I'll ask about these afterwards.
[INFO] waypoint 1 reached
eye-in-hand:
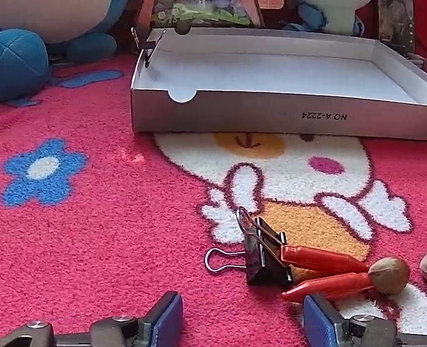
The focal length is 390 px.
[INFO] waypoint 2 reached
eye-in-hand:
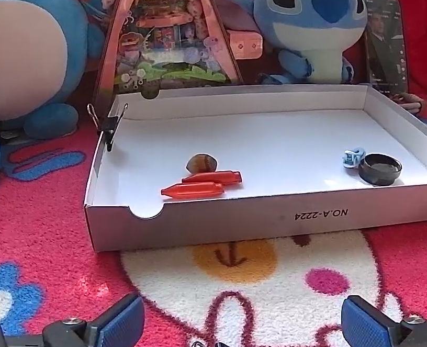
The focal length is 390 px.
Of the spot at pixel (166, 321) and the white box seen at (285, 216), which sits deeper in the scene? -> white box seen at (285, 216)
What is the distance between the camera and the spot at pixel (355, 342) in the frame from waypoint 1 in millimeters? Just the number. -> 94
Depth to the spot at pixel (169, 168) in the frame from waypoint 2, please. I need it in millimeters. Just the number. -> 329
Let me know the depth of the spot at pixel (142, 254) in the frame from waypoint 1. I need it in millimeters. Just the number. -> 193
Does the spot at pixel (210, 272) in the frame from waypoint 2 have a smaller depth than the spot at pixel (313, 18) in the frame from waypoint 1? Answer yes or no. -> Yes
